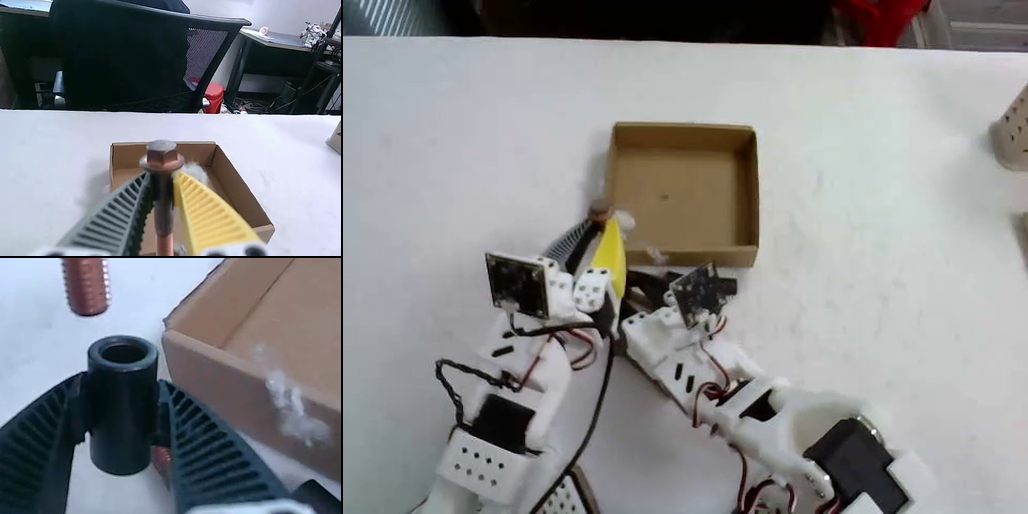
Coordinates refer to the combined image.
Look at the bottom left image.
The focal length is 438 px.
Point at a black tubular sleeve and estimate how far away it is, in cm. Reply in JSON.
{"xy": [123, 424], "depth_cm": 11.8}
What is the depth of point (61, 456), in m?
0.100
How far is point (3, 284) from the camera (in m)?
0.280
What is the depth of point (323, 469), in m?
0.152
